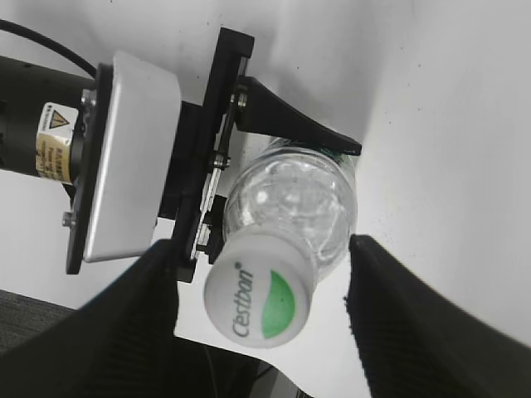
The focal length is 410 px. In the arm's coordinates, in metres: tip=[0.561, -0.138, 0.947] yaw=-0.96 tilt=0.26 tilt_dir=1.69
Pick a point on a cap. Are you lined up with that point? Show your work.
Cap: at (258, 297)
Where the gripper would land: (263, 269)
Gap right in the image ≈ 0.000 m
Gap up in the image ≈ -0.003 m
Image right, in the arm's axes = (cos(yaw), sin(yaw)) = (cos(-0.96), sin(-0.96)) = (0.574, -0.819)
Image up, in the arm's axes = (-sin(yaw), cos(yaw)) = (0.819, 0.574)
Move = gap right · image right + gap up · image up = 0.000 · (0.574, -0.819) + (-0.003) · (0.819, 0.574) = (-0.002, -0.002) m
Goal = tip + move = (0.561, -0.138) + (-0.002, -0.002) = (0.559, -0.140) m
Length of the move = √((-0.002)² + (-0.002)²) = 0.003 m
Lined up (within 0.02 m)? 0.003 < 0.02, so yes
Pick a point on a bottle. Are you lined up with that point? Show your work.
Bottle: at (294, 203)
Where the gripper would land: (263, 269)
Gap right in the image ≈ 0.003 m
Gap up in the image ≈ 0.006 m
Image right, in the arm's axes = (cos(yaw), sin(yaw)) = (cos(-0.96), sin(-0.96)) = (0.574, -0.819)
Image up, in the arm's axes = (-sin(yaw), cos(yaw)) = (0.819, 0.574)
Move = gap right · image right + gap up · image up = 0.003 · (0.574, -0.819) + 0.006 · (0.819, 0.574) = (0.007, 0.001) m
Goal = tip + move = (0.561, -0.138) + (0.007, 0.001) = (0.568, -0.137) m
Length of the move = √(0.007² + 0.001²) = 0.007 m
Lined up (within 0.02 m)? 0.007 < 0.02, so yes
